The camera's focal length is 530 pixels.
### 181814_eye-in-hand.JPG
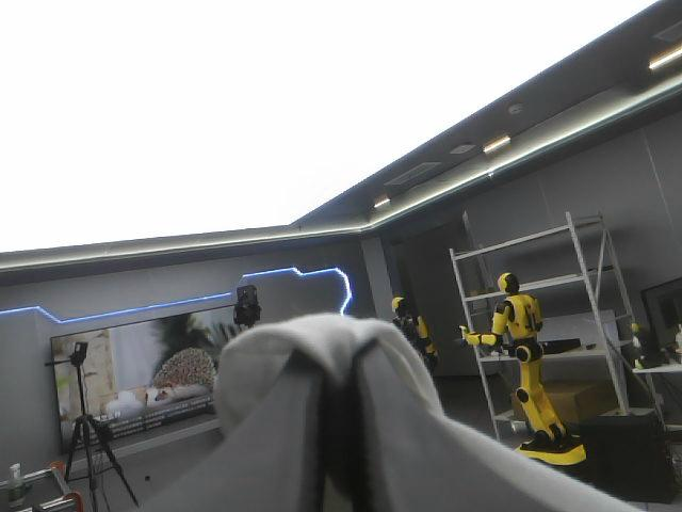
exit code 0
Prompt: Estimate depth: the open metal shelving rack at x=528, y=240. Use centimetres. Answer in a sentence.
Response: From where the picture was taken, the open metal shelving rack at x=528, y=240 is about 508 cm away.

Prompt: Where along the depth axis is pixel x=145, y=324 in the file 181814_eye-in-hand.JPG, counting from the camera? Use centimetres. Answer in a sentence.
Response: In camera coordinates, pixel x=145, y=324 in the file 181814_eye-in-hand.JPG has a depth of 544 cm.

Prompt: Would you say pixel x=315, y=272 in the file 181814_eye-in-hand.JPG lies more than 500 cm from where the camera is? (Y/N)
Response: Y

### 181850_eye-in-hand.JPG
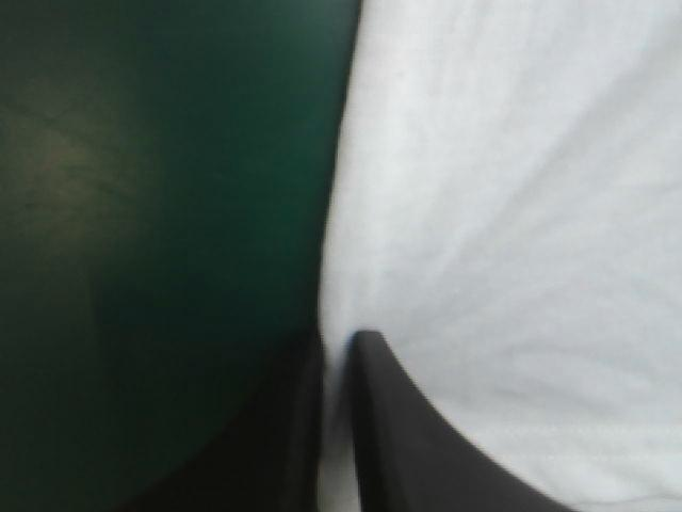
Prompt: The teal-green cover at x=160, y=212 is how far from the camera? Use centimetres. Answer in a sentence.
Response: Looking through the camera, the teal-green cover at x=160, y=212 is about 10 cm away.

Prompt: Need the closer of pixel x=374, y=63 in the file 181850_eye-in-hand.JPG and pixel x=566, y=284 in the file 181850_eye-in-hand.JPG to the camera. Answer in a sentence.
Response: In the comparison between pixel x=374, y=63 in the file 181850_eye-in-hand.JPG and pixel x=566, y=284 in the file 181850_eye-in-hand.JPG, the closer to the camera is pixel x=374, y=63 in the file 181850_eye-in-hand.JPG.

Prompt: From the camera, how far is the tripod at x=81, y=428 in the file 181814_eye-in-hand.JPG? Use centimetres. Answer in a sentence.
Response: The tripod at x=81, y=428 in the file 181814_eye-in-hand.JPG has a depth from the camera of 426 cm.

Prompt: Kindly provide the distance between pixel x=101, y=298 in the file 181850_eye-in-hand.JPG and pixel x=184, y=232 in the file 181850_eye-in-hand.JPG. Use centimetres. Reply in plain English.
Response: Straight-line distance, pixel x=101, y=298 in the file 181850_eye-in-hand.JPG to pixel x=184, y=232 in the file 181850_eye-in-hand.JPG: 2 cm.

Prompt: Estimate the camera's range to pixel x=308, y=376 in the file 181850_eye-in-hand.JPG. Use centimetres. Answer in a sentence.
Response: Pixel x=308, y=376 in the file 181850_eye-in-hand.JPG appears at a camera distance of 9 cm.

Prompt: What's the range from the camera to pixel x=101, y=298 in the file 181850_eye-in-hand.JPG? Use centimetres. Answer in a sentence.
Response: Pixel x=101, y=298 in the file 181850_eye-in-hand.JPG appears at a camera distance of 10 cm.

